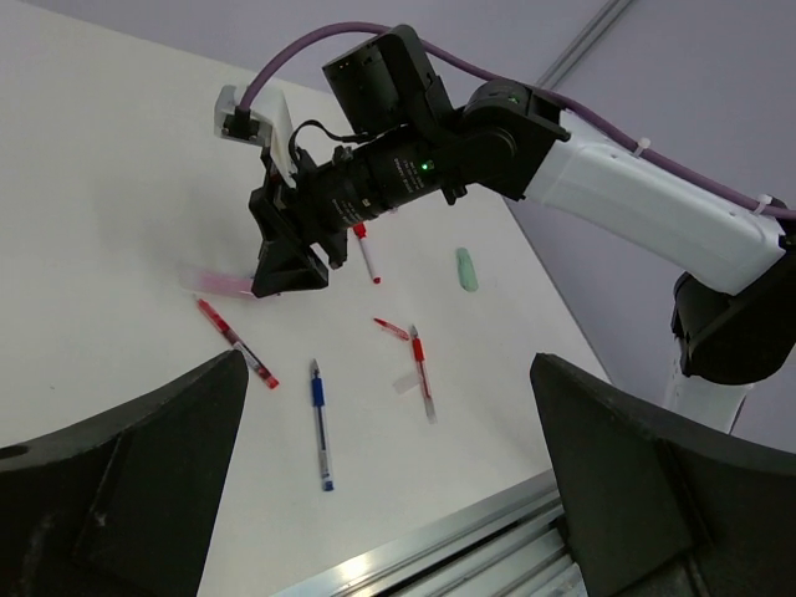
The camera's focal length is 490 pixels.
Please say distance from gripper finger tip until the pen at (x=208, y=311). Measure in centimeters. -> Distance from the claw tips to the pen at (x=208, y=311) is estimated at 37.8 cm.
